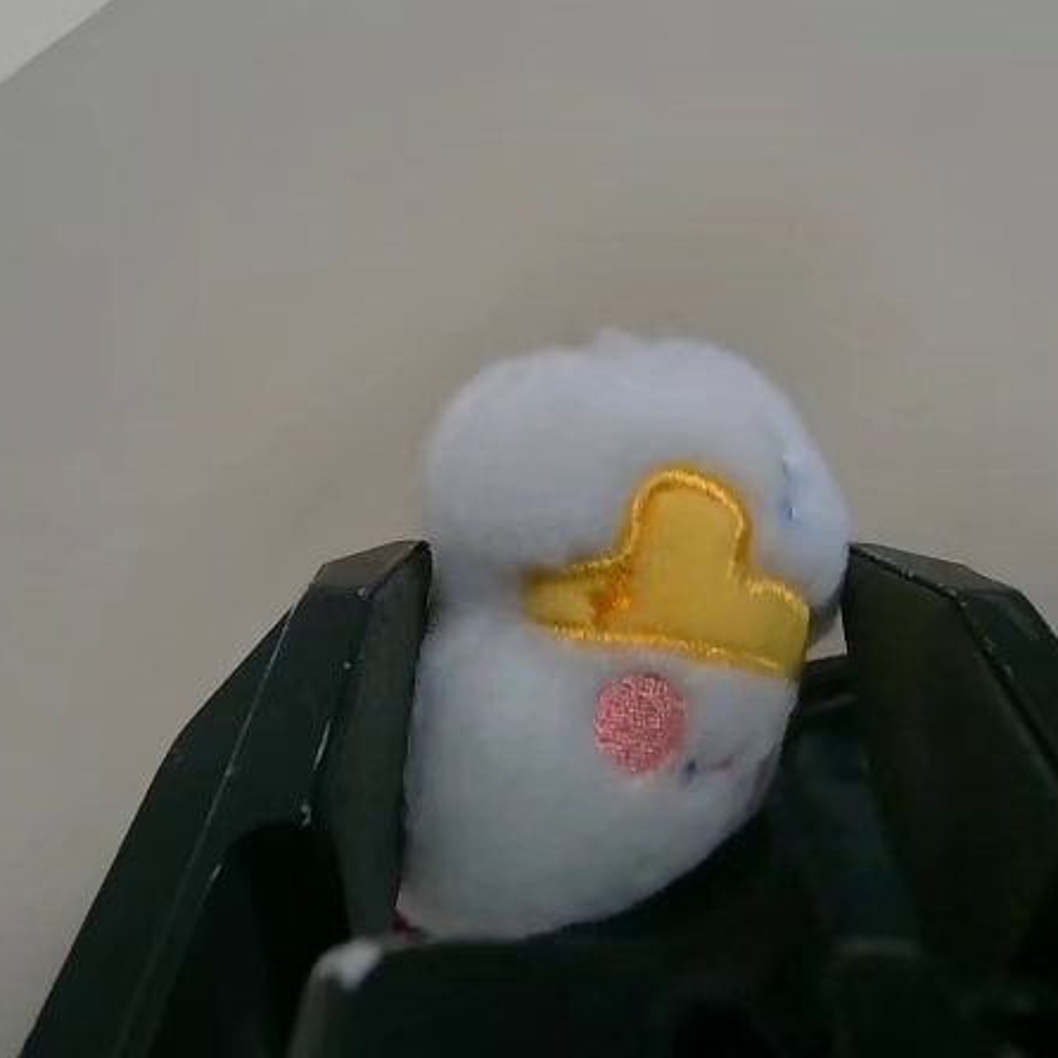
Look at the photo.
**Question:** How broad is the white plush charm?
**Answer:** Approximately 3.6 centimetres.

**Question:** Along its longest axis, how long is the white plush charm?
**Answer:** Approximately 5.6 centimetres.

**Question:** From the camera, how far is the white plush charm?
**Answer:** Approximately 8.4 centimetres.

